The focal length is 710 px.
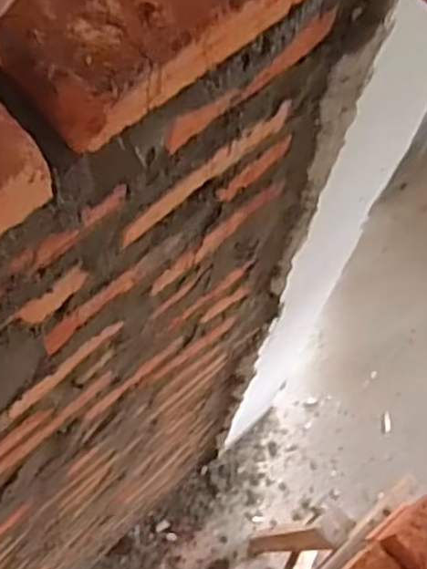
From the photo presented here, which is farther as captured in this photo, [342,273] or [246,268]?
[342,273]

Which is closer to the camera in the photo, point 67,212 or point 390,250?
point 67,212

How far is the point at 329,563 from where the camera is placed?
4.095 ft

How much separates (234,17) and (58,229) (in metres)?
0.166

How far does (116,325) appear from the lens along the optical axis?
2.229 feet

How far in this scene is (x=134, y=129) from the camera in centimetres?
44.7

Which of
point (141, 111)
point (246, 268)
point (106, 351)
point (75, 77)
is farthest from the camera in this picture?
point (246, 268)

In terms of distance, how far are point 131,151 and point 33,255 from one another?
9.2cm

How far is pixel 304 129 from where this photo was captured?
2.215ft

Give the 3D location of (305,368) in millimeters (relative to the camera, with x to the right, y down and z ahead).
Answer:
(283, 264, 2234)

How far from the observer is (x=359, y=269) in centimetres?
227.0

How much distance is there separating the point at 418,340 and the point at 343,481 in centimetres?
51.8

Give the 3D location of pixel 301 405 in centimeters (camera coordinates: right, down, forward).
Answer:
(27.0, 37.5, 221.0)

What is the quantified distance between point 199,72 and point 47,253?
15.1cm

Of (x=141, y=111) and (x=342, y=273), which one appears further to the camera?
(x=342, y=273)

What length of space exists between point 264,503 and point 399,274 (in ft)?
2.745

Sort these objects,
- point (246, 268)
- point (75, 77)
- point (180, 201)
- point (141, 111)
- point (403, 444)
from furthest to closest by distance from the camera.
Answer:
point (403, 444) > point (246, 268) > point (180, 201) > point (141, 111) > point (75, 77)

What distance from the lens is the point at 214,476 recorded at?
209.2 centimetres

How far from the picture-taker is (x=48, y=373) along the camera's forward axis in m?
0.620

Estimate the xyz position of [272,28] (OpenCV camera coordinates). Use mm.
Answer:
(37, -163, 477)

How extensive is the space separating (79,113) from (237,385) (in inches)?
44.24

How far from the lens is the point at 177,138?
511 mm

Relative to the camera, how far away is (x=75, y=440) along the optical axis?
0.871 m
